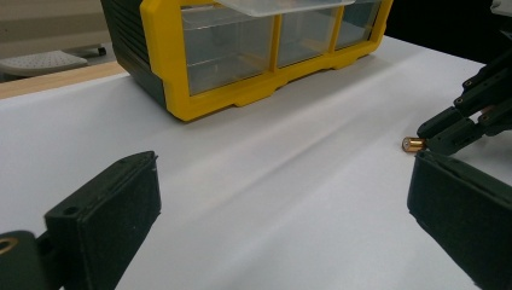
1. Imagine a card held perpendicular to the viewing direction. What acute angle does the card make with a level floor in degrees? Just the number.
51
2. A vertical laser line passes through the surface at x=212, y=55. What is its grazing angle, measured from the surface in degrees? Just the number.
2
